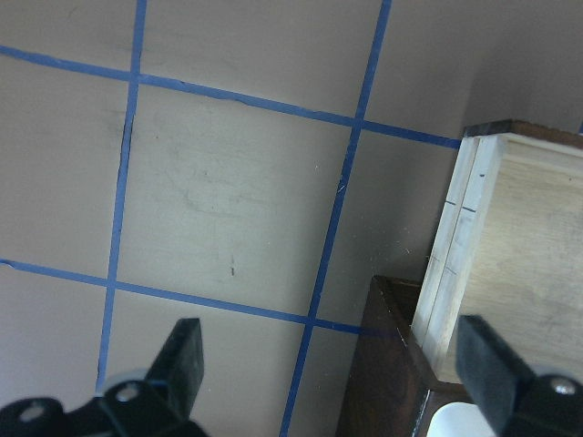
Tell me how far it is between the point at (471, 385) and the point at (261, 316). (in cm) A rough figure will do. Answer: 39 centimetres
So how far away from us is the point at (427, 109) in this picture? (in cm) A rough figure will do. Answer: 45 centimetres
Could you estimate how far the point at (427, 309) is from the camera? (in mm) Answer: 357 millimetres
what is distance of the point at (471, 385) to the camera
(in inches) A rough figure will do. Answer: 5 inches
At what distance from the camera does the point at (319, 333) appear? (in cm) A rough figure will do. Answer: 51 centimetres
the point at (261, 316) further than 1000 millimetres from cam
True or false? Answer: false
